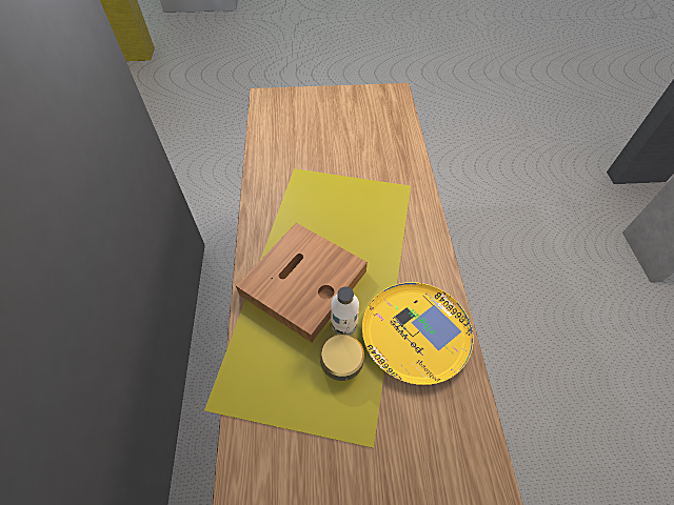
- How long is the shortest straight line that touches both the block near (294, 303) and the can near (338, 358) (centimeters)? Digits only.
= 3
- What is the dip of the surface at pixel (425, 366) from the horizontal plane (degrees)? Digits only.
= 0
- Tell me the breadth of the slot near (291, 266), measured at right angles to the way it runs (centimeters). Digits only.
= 2
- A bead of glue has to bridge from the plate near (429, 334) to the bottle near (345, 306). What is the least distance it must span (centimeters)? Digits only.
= 1
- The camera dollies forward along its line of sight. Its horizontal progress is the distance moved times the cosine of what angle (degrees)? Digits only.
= 55
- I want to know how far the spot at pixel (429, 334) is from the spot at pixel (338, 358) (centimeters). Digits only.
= 20
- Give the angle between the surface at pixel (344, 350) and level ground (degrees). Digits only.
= 0
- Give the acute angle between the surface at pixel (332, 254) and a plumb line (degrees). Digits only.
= 90
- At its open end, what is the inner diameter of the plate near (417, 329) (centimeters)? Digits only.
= 22
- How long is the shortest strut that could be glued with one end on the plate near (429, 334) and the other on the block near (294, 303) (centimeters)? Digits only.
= 5
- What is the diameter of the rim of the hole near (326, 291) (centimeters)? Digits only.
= 3
